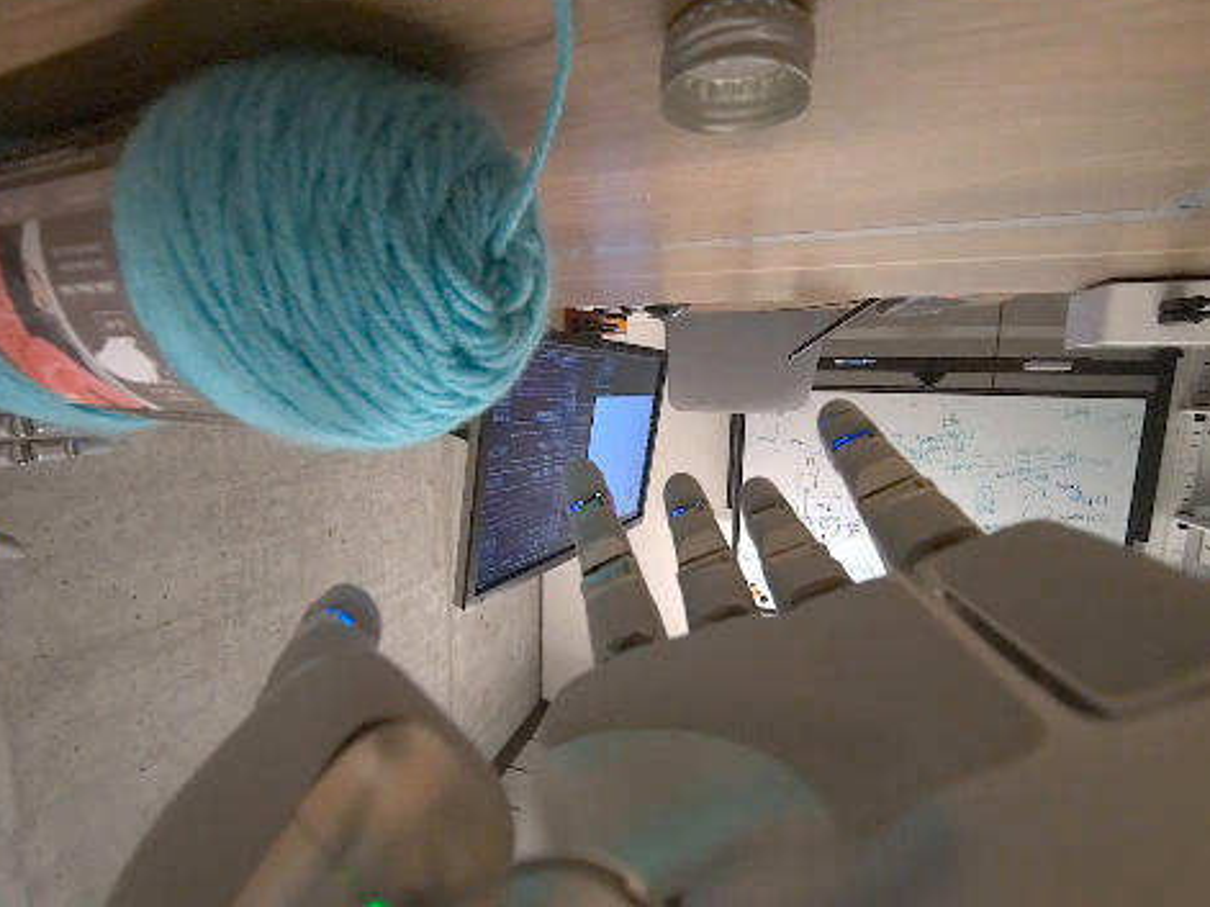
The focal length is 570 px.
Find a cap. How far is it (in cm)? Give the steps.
Location: (741, 57)
Edges: (661, 57), (813, 57)
Apparent span = 813 - 661 = 152 px
Physical span: about 3.5 cm
Distance from the camera = focal length * physical span / apparent span = 570 * 3.5 / 152 = 13.1 cm
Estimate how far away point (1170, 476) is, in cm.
166.8
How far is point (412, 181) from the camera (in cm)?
13.5
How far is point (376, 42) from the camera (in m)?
0.150
